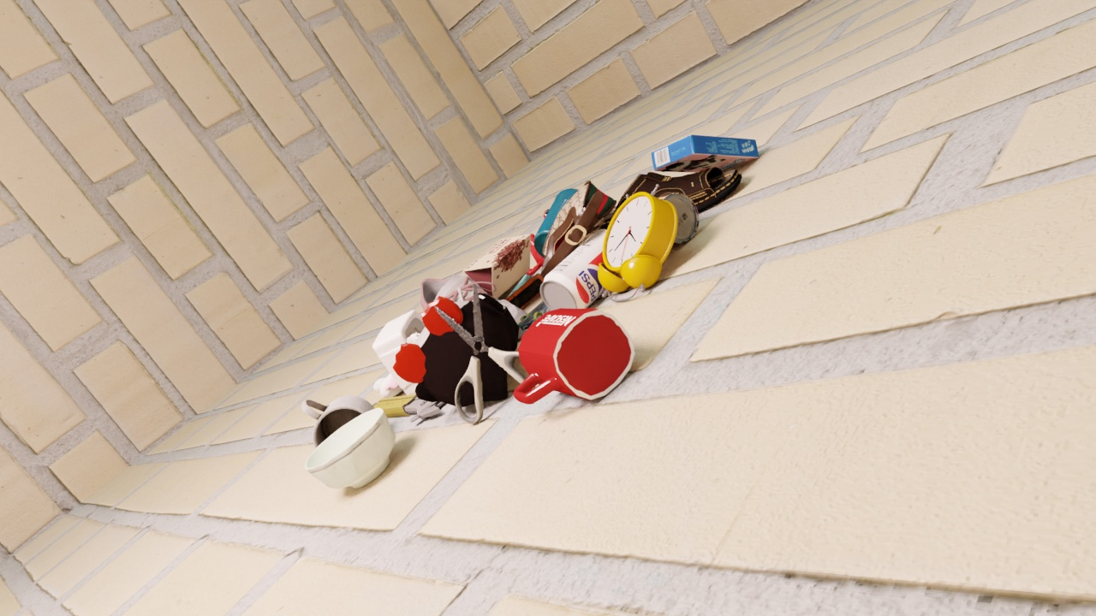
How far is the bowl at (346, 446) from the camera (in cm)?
97.8
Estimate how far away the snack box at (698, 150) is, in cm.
123.1
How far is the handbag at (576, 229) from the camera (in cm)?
115.3
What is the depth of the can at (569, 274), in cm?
108.5
